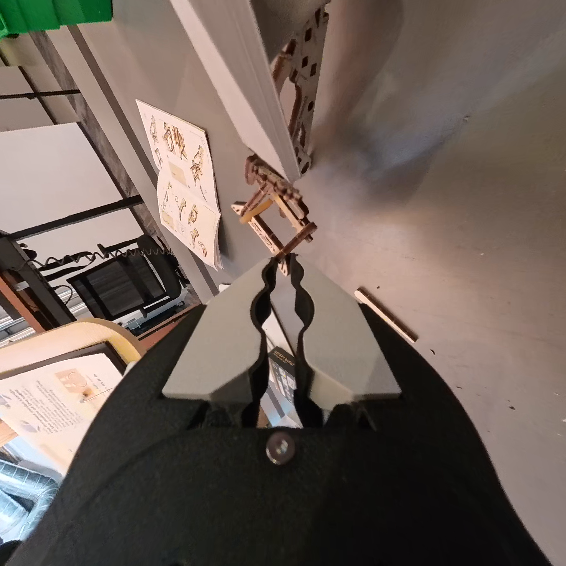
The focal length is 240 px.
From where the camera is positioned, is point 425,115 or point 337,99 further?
point 337,99

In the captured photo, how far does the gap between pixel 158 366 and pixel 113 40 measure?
0.396 meters

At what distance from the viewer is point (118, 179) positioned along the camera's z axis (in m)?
3.698

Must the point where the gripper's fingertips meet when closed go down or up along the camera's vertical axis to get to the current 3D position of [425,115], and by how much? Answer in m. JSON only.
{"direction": "up", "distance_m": 0.057}

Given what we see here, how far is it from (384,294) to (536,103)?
11.2cm

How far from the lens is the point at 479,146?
0.313 ft

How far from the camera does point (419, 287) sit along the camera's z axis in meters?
0.145

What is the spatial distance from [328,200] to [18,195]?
15.617 feet

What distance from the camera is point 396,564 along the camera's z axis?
0.119 feet

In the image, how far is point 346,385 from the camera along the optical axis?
0.213 ft

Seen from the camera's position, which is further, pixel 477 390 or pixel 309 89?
pixel 477 390

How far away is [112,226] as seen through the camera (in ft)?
12.394

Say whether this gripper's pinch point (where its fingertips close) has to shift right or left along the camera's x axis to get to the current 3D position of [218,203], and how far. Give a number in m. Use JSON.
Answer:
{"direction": "left", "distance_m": 0.077}

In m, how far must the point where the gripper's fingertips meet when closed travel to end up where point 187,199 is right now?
0.241

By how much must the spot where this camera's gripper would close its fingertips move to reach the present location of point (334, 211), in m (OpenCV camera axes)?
(0.035, -0.034, 0.012)

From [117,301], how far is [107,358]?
6.854 ft

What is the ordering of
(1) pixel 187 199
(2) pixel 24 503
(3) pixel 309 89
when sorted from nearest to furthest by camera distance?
(3) pixel 309 89, (1) pixel 187 199, (2) pixel 24 503

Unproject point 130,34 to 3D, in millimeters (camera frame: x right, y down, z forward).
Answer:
(-153, -250, 239)

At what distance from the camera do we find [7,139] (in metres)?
3.119

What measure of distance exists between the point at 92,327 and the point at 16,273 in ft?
5.007

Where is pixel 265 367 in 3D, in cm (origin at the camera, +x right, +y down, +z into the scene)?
(-0.6, 2.7, 7.6)

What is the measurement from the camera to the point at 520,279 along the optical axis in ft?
0.352

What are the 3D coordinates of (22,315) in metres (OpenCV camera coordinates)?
(-1.273, 0.161, 1.161)

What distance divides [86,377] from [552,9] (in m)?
0.407

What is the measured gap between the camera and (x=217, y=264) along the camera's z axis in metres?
0.333

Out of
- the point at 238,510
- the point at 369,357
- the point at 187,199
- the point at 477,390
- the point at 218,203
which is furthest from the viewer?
the point at 187,199
